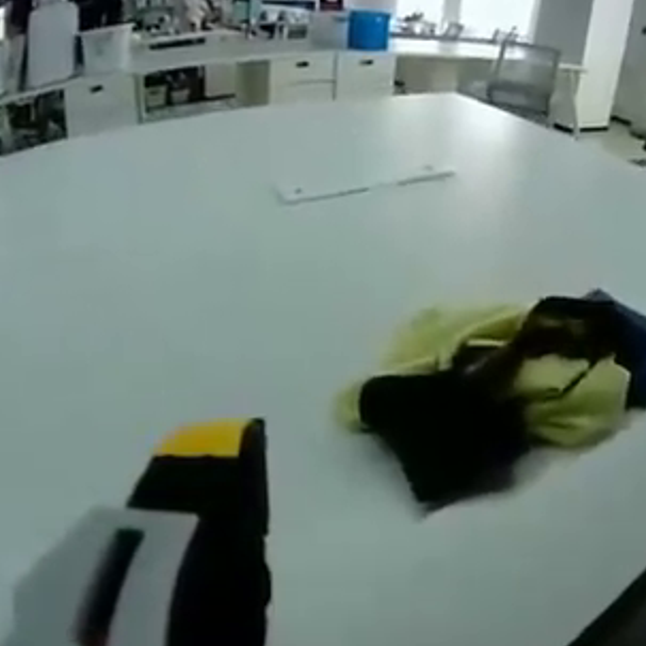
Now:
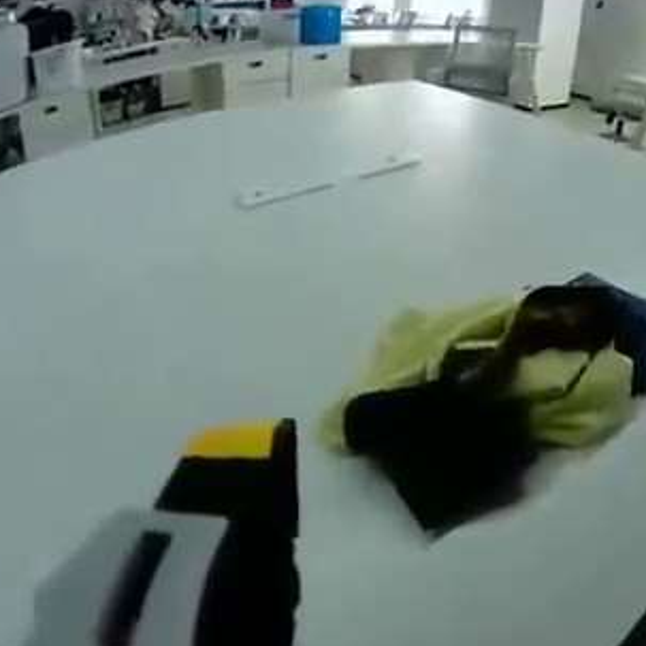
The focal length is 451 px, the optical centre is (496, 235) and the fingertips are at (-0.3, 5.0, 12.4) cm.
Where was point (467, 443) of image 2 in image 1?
[467, 430]
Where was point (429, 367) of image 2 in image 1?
[442, 358]
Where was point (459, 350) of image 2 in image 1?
[470, 346]
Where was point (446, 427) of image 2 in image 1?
[450, 414]
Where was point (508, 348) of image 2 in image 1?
[513, 349]
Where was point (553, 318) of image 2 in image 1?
[560, 327]
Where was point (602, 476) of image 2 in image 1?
[589, 475]
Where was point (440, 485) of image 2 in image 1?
[438, 466]
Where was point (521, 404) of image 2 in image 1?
[520, 401]
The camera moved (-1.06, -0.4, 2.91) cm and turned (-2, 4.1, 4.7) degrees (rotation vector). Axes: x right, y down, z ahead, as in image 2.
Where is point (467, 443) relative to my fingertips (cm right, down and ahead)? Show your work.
Same point in image 1: (467, 430)
Lens distortion: too large to triangulate
Depth by eye ≈ 24.1 cm
Right of the camera ≈ -1.7 cm
Down from the camera ≈ 12.0 cm
Offset = (right, down, depth) − fingertips = (-1.7, 12.0, 24.1) − (-0.3, 5.0, 12.4) = (-1.4, 7.0, 11.7) cm
If I closed now, would that point be between the fingertips? no
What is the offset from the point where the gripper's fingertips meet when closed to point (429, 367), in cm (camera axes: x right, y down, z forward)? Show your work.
Same point in image 1: (442, 358)
Lens distortion: small
Without the rotation = (442, 358) rotated by (2, -4.1, -4.7) degrees = (419, 348)
Disparity in y = 348 − 367 = -19 px
Pixels from centre = 348 − 235 = 113 px
Depth = (focal length × move down − pixels from centre × move ahead) / disparity = (451 × (-0.4) − 113 × 2.91) / (-19) = (-180.4 − 328.83) / (-19) = -509.23 / (-19) = 26.8 cm
Right of the camera ≈ -4.1 cm
Down from the camera ≈ 8.2 cm
Offset = (right, down, depth) − fingertips = (-4.1, 8.2, 26.8) − (-0.3, 5.0, 12.4) = (-3.8, 3.2, 14.4) cm
If I closed now, would that point be between the fingertips? no
